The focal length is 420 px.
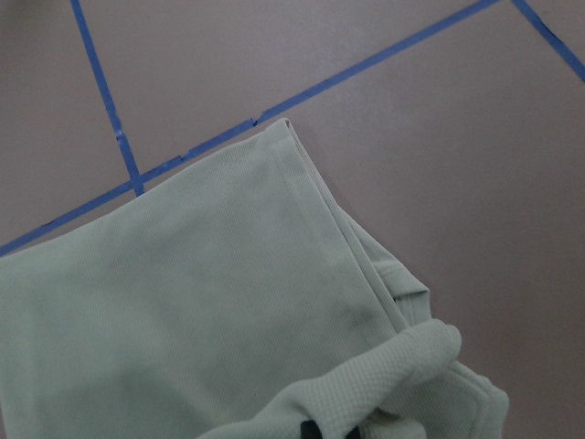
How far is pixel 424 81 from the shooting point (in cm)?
37.9

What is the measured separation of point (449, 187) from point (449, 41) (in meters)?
0.144

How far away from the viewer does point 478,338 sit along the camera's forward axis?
1.001ft

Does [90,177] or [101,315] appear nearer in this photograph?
[101,315]

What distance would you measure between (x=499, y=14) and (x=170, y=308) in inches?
15.57

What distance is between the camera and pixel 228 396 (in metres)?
0.325

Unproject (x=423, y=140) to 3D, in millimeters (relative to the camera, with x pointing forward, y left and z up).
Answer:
(361, -111, 66)

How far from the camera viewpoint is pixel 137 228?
382mm

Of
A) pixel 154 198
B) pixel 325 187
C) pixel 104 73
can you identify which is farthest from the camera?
pixel 104 73

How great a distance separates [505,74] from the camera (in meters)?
0.367

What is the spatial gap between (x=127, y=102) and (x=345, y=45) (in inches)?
8.99

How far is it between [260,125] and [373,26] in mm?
146

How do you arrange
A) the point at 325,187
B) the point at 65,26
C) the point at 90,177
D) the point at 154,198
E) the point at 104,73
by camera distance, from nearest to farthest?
the point at 325,187 < the point at 154,198 < the point at 90,177 < the point at 104,73 < the point at 65,26

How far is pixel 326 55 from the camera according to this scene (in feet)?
1.337

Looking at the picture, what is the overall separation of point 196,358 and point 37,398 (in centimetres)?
14.3

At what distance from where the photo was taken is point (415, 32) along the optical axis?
398 millimetres

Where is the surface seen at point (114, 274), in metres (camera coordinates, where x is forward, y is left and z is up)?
(0.376, 0.159, -0.050)

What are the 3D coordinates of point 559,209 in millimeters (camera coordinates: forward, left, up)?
(324, -204, 6)

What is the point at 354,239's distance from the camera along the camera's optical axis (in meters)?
0.343

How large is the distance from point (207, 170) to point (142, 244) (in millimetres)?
89

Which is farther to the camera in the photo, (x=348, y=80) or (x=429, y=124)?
(x=348, y=80)

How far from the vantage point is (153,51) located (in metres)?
0.451

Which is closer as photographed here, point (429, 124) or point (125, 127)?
point (429, 124)
